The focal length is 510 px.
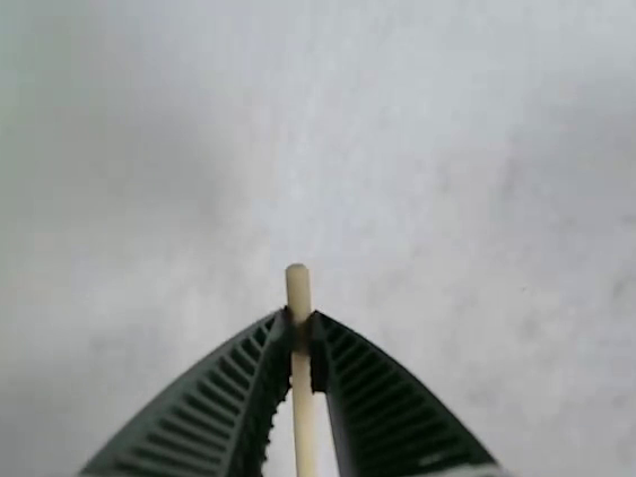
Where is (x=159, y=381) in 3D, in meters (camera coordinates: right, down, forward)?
(-0.059, 0.053, 0.193)

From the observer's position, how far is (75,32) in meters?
0.19

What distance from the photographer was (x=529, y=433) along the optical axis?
0.19 meters

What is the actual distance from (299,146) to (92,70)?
83 millimetres

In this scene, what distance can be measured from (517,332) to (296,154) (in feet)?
0.35

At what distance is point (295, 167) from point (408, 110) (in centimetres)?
4.8

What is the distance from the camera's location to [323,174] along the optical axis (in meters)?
0.19

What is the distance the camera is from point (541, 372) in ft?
0.62

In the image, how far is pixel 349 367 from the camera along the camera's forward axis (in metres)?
0.11

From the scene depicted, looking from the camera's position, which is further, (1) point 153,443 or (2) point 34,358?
(2) point 34,358

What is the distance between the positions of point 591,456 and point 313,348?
135mm

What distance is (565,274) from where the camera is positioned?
190mm

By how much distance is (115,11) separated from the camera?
0.19 m

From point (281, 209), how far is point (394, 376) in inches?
3.89

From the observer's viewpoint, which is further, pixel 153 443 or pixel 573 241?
pixel 573 241

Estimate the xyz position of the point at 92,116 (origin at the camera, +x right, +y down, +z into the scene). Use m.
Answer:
(-0.085, -0.046, 0.193)

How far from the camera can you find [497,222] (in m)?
0.19

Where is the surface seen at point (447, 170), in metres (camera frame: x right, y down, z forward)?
(0.049, -0.026, 0.190)

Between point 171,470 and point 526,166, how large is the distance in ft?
0.53

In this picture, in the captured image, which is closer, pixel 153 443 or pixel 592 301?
pixel 153 443

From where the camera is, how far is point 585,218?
189mm
